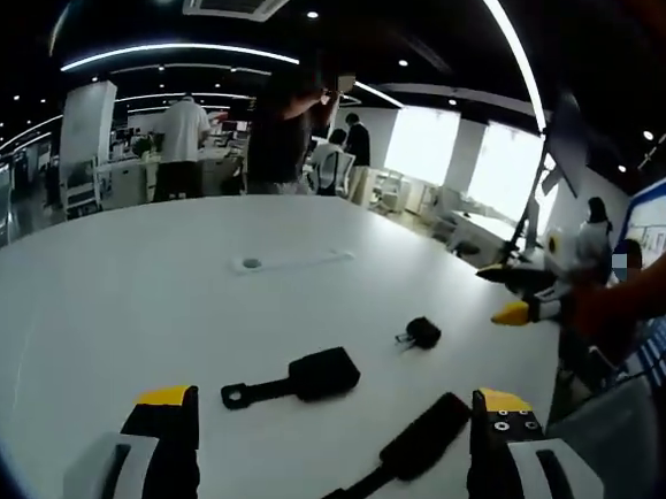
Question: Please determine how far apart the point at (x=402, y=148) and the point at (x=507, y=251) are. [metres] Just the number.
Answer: 4.0

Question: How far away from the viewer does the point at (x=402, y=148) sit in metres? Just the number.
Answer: 4.4

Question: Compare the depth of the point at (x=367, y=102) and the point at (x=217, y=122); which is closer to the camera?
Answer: point at (x=217, y=122)

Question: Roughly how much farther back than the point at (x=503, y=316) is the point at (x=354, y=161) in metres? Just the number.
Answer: 3.0

